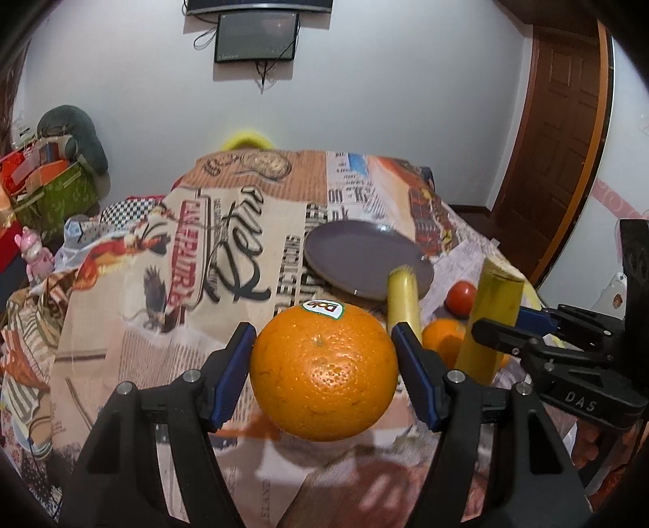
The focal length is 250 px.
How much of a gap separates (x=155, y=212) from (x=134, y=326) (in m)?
0.21

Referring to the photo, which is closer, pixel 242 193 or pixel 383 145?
pixel 242 193

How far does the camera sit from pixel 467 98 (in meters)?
1.29

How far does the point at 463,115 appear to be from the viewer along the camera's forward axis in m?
1.38

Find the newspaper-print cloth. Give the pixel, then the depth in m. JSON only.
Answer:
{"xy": [227, 244], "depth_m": 0.334}

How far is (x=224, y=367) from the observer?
79 mm

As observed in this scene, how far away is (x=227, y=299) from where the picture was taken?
0.918 feet

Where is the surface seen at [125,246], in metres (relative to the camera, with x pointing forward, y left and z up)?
(0.269, 0.282, 0.022)

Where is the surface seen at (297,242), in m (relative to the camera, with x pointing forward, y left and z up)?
(0.392, 0.042, 0.030)

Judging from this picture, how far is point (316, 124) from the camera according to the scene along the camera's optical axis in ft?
4.09

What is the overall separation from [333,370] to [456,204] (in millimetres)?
2231

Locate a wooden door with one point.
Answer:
[568, 134]

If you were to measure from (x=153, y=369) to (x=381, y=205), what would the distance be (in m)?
0.49

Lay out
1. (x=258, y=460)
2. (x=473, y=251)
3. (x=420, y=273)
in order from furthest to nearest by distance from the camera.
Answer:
(x=473, y=251), (x=420, y=273), (x=258, y=460)

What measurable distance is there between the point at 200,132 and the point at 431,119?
1434 mm

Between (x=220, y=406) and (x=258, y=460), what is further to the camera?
(x=258, y=460)

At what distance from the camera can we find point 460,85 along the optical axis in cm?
121.2

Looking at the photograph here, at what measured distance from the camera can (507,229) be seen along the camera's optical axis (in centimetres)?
181.1

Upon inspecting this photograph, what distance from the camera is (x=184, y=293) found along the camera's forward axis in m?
0.27

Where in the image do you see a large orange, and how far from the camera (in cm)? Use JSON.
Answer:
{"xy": [323, 372], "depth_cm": 8.1}
